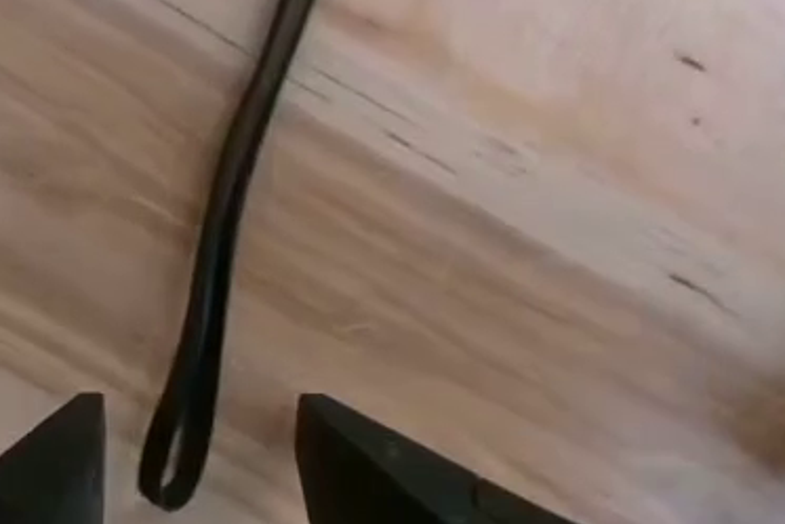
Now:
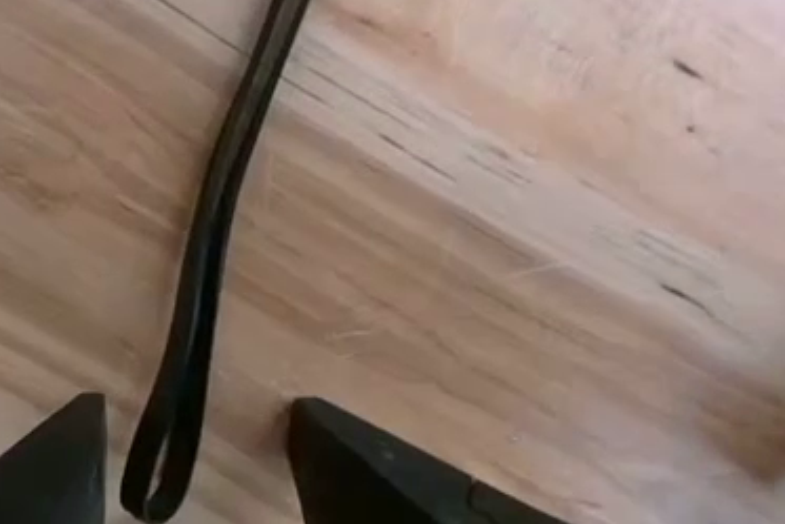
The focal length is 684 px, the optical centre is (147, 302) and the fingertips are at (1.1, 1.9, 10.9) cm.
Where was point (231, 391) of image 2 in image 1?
[243, 382]
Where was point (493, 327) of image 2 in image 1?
[500, 318]
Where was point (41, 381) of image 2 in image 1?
[60, 374]
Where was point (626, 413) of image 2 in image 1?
[635, 403]
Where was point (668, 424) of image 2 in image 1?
[677, 414]
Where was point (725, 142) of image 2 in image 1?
[729, 133]
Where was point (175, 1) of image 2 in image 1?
[184, 7]
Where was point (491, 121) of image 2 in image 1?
[495, 116]
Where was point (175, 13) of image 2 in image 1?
[185, 19]
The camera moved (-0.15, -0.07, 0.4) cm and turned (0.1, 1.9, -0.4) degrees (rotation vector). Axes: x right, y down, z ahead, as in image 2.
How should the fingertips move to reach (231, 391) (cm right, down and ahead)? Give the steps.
Same point in image 1: (243, 382)
Lens distortion: small
Without the rotation = (243, 382) rotated by (-0.1, -1.9, 0.4) degrees = (219, 383)
Shift in x = 219 - 231 = -12 px
Pixels from centre = 219 - 147 = 72 px
Depth = (focal length × move right - pixels from centre × move ahead) / shift = (684 × (-0.15) - 72 × 0.4) / (-12) = (-102.6 - 28.8) / (-12) = -131.4 / (-12) = 11.0 cm
Right of the camera = (x - centre x) × depth / focal length = (231 - 147) × 11.0 / 684 = 1.4 cm
Down from the camera = (y - centre y) × depth / focal length = (391 - 302) × 11.0 / 684 = 1.4 cm
From the fingertips = (right, down, depth) - fingertips = (1.4, 1.4, 11.0) - (1.1, 1.9, 10.9) = (0.3, -0.5, 0.1) cm
Would closing now pinch that exact spot? yes
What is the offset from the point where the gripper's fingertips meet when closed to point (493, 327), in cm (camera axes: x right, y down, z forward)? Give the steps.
Same point in image 1: (500, 318)
Lens distortion: small
Without the rotation = (500, 318) rotated by (-0.1, -1.9, 0.4) degrees = (472, 321)
Shift in x = 472 - 493 = -21 px
Pixels from centre = 472 - 147 = 325 px
Depth = (focal length × move right - pixels from centre × move ahead) / shift = (684 × (-0.15) - 325 × 0.4) / (-21) = (-102.6 - 130) / (-21) = -232.6 / (-21) = 11.1 cm
Right of the camera = (x - centre x) × depth / focal length = (493 - 147) × 11.1 / 684 = 5.6 cm
Down from the camera = (y - centre y) × depth / focal length = (327 - 302) × 11.1 / 684 = 0.4 cm
From the fingertips = (right, down, depth) - fingertips = (5.6, 0.4, 11.1) - (1.1, 1.9, 10.9) = (4.5, -1.5, 0.2) cm
Would closing now pinch that exact spot? maybe
